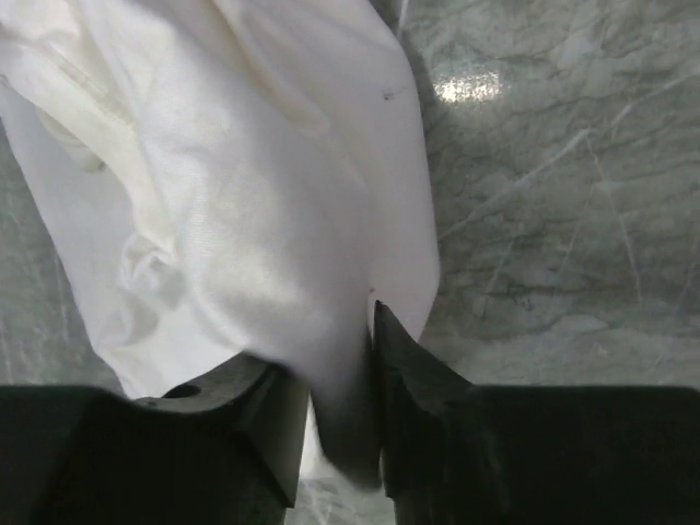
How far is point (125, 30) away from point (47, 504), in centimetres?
The distance is about 14.2 centimetres.
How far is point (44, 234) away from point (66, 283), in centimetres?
The distance is about 4.8 centimetres.
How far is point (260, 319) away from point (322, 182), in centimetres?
The distance is about 4.5 centimetres.
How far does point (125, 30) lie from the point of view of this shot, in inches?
Around 5.1 inches.
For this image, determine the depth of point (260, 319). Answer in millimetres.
Looks like 107 millimetres.
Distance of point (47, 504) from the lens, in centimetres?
The depth is 3.0 centimetres.
